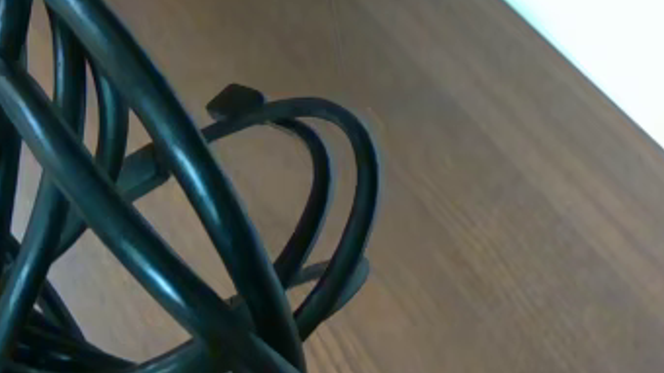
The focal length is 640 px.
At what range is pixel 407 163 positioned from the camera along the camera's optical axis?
2.013 ft

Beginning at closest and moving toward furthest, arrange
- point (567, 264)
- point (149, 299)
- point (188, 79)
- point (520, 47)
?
point (149, 299)
point (567, 264)
point (188, 79)
point (520, 47)

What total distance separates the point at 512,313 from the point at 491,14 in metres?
0.358

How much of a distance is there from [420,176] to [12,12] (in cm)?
50.8

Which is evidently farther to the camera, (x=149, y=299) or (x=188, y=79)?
(x=188, y=79)

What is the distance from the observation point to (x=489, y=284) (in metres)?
0.556

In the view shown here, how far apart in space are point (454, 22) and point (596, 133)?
198 millimetres

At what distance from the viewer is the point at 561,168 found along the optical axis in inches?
24.66

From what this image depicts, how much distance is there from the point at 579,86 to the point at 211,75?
15.37 inches

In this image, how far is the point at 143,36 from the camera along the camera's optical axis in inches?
26.17

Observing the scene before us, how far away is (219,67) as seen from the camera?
65.2cm

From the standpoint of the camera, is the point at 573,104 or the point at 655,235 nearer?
the point at 655,235

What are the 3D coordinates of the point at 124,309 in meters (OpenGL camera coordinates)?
(-0.170, -0.100, -0.515)

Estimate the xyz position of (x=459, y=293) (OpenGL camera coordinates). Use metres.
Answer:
(0.110, -0.092, -0.549)

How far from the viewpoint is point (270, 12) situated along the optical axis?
698 millimetres

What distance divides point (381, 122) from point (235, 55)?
0.170m

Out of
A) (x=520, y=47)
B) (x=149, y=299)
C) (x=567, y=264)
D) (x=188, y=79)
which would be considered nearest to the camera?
(x=149, y=299)

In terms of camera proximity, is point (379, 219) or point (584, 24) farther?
point (584, 24)

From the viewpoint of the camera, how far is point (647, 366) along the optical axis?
532 millimetres

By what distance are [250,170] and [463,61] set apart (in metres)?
0.267

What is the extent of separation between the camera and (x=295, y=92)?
2.116 ft

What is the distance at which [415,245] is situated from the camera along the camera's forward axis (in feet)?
1.868

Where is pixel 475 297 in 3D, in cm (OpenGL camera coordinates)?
(12.3, -9.5, -54.8)
